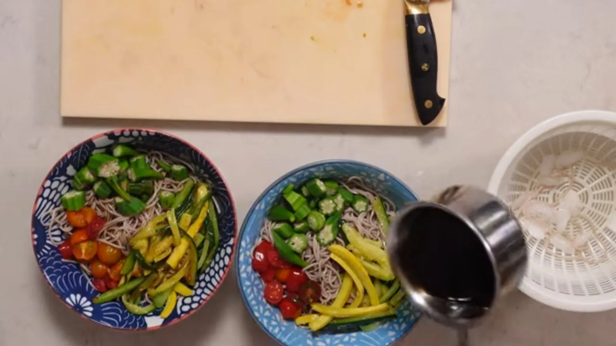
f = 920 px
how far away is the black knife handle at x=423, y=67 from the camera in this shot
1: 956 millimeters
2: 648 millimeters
1: 956 millimeters
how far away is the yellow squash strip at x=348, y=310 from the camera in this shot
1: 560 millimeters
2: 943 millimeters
2: 943 millimeters
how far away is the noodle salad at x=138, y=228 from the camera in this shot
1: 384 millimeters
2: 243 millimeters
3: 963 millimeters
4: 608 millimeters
3: 963 millimeters
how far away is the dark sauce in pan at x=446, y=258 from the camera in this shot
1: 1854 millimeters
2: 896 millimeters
2: 896 millimeters
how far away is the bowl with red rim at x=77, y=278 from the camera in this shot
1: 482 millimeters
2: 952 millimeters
2: 952 millimeters
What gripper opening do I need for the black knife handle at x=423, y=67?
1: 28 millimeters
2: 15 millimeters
1: 28 millimeters
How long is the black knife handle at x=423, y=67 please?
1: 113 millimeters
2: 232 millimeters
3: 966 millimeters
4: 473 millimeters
1: 113 millimeters
